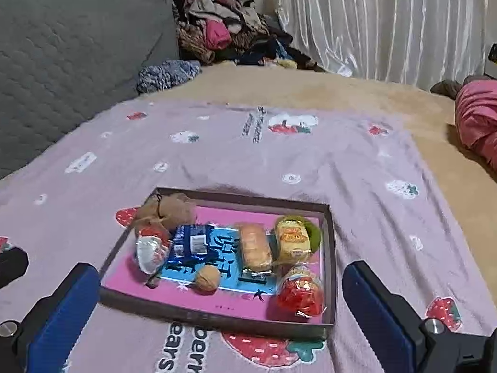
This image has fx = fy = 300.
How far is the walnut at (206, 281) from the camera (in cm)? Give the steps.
True size ≈ 3.8 cm
Opposite edges: (204, 293), (211, 264)
Size in the image = √((211 - 204)² + (293 - 264)²) = 30 px
Depth = focal length · true size / size in the image = 300 · 3.8 / 30 = 38.0 cm
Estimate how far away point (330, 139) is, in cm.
71.0
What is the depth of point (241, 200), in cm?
49.6
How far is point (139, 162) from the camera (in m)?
0.638
